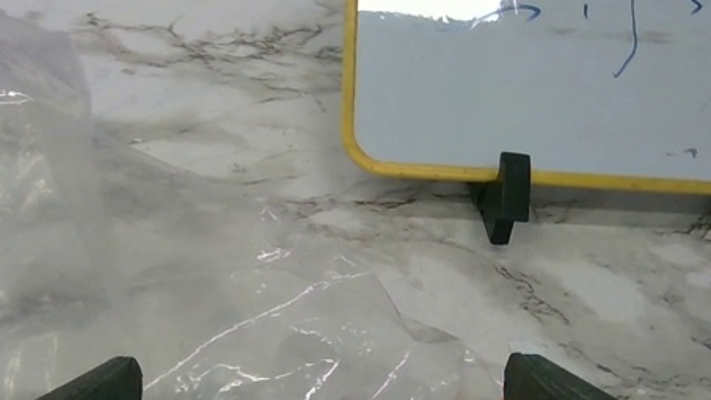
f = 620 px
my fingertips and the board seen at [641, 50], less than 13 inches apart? Yes.
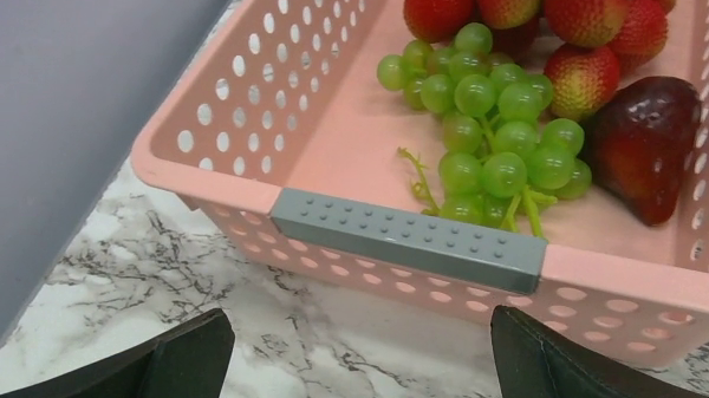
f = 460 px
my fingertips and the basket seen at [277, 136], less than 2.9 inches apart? No.
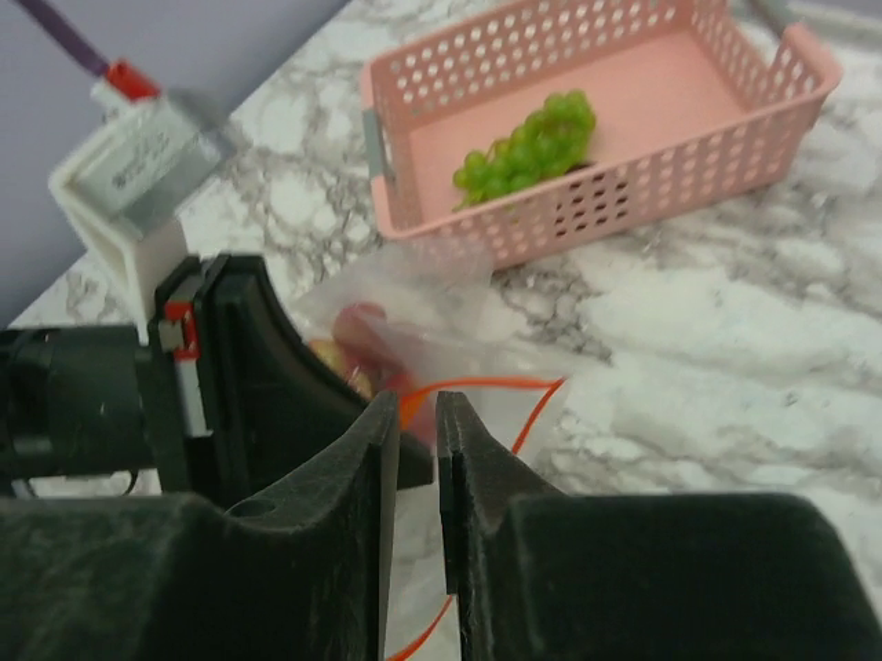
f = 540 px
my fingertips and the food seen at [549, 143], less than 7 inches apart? No.
